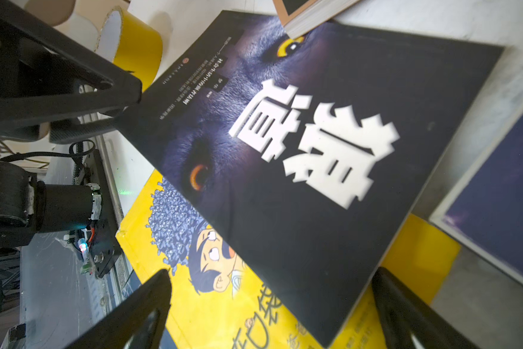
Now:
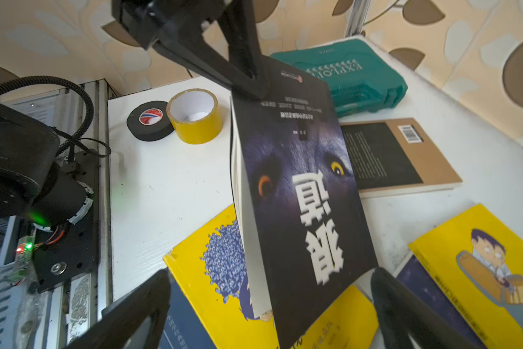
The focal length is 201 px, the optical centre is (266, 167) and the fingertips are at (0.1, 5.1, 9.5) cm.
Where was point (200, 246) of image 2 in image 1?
[144, 211]
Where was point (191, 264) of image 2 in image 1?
[138, 236]
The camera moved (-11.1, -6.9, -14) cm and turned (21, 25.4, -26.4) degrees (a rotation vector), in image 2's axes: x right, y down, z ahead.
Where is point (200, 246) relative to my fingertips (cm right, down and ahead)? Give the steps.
Match in image 1: (144, 211)
Lens distortion: small
Without the rotation = (144, 211) rotated by (-21, -25.4, 26.4) degrees = (-116, 210)
Disparity in x = -116 - 200 = -316 px
Pixels from centre = -116 - 266 = -382 px
Depth = (focal length × move right - pixels from centre × move ahead) / disparity = (201 × (-11.1) - (-382) × (-14)) / (-316) = (-2231.1 - 5348) / (-316) = -7579.1 / (-316) = 24.0 cm
Right of the camera ≈ -8.0 cm
Down from the camera ≈ 8.8 cm
Offset = (right, down, depth) - fingertips = (-8.0, 8.8, 24.0) - (0.1, 5.1, 9.5) = (-8.1, 3.7, 14.5) cm
Is that point where the fingertips would close? no
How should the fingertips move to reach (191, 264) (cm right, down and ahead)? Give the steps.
Match in image 1: (138, 236)
Lens distortion: small
Without the rotation = (138, 236) rotated by (-21, -25.4, 26.4) degrees = (-194, 252)
Disparity in x = -194 - 191 = -385 px
Pixels from centre = -194 - 266 = -460 px
Depth = (focal length × move right - pixels from centre × move ahead) / disparity = (201 × (-11.1) - (-460) × (-14)) / (-385) = (-2231.1 - 6440) / (-385) = -8671.1 / (-385) = 22.5 cm
Right of the camera ≈ -8.5 cm
Down from the camera ≈ 10.1 cm
Offset = (right, down, depth) - fingertips = (-8.5, 10.1, 22.5) - (0.1, 5.1, 9.5) = (-8.6, 5.0, 13.0) cm
Is that point where the fingertips would close? no
